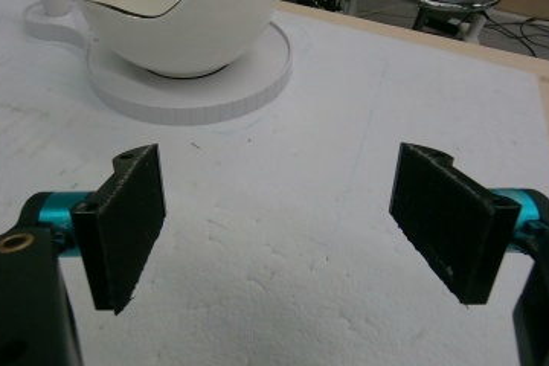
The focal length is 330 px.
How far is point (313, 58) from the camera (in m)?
0.291
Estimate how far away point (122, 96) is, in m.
0.229
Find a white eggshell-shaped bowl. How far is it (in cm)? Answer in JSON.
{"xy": [180, 37], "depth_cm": 19.3}
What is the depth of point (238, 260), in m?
0.166
